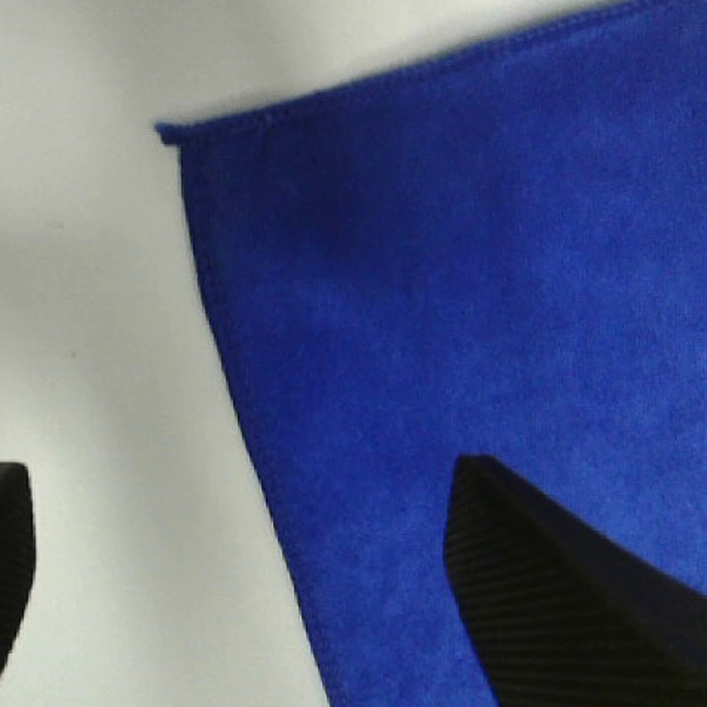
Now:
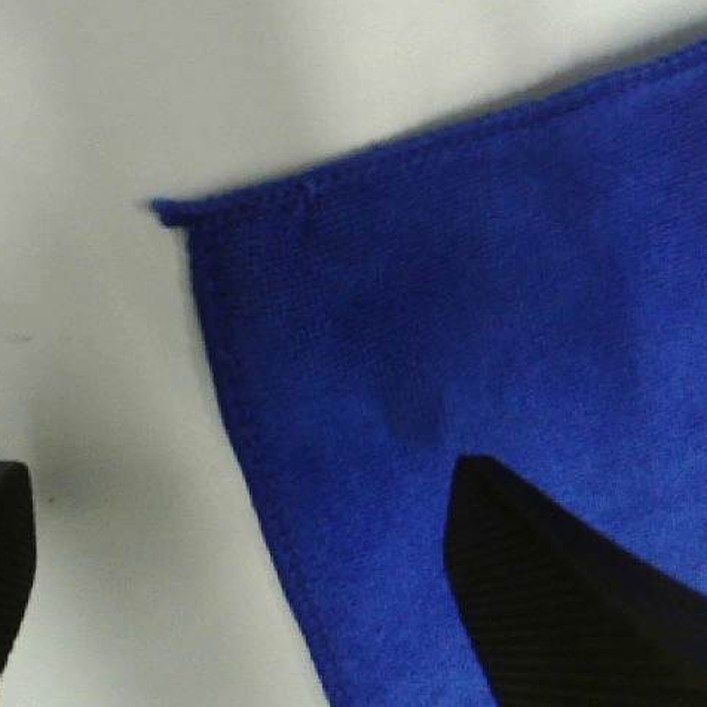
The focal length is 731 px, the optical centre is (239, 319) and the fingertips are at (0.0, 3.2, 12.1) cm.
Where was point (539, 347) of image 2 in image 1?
[438, 254]
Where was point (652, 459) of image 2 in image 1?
[529, 353]
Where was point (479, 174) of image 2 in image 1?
[391, 116]
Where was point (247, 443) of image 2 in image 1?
[220, 318]
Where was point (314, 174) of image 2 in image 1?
[271, 108]
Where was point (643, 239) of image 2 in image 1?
[516, 176]
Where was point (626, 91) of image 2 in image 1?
[498, 57]
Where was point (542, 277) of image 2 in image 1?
[441, 199]
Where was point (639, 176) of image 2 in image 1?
[510, 125]
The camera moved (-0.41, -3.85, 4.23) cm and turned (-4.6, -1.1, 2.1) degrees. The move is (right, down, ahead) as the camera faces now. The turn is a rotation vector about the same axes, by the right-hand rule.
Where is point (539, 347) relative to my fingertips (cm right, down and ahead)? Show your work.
In image 1: (438, 254)
Lens distortion: small
Without the rotation = (438, 254) rotated by (4.6, 1.1, -2.1) degrees = (452, 186)
Shift in y = 186 - 347 = -161 px
Pixels from centre = 186 - 319 = -133 px
Depth = (focal length * move down - pixels from centre * move ahead) / shift = (731 * (-3.85) - (-133) * 4.23) / (-161) = (-2814.35 - (-562.59)) / (-161) = -2251.76 / (-161) = 14.0 cm
Right of the camera = (x - centre x) * depth / focal length = (539 - 239) * 14.0 / 731 = 5.7 cm
Down from the camera = (y - centre y) * depth / focal length = (347 - 319) * 14.0 / 731 = 0.5 cm
Offset = (right, down, depth) - fingertips = (5.7, 0.5, 14.0) - (0.0, 3.2, 12.1) = (5.7, -2.7, 1.9) cm
Would the fingertips close on that exact spot? no
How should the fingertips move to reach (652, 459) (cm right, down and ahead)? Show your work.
In image 1: (529, 353)
Lens distortion: small
Without the rotation = (529, 353) rotated by (4.6, 1.1, -2.1) degrees = (545, 283)
Shift in y = 283 - 459 = -176 px
Pixels from centre = 283 - 319 = -36 px
Depth = (focal length * move down - pixels from centre * move ahead) / shift = (731 * (-3.85) - (-36) * 4.23) / (-176) = (-2814.35 - (-152.28)) / (-176) = -2662.07 / (-176) = 15.1 cm
Right of the camera = (x - centre x) * depth / focal length = (652 - 239) * 15.1 / 731 = 8.5 cm
Down from the camera = (y - centre y) * depth / focal length = (459 - 319) * 15.1 / 731 = 2.9 cm
Offset = (right, down, depth) - fingertips = (8.5, 2.9, 15.1) - (0.0, 3.2, 12.1) = (8.5, -0.3, 3.0) cm
Would the fingertips close on that exact spot? no
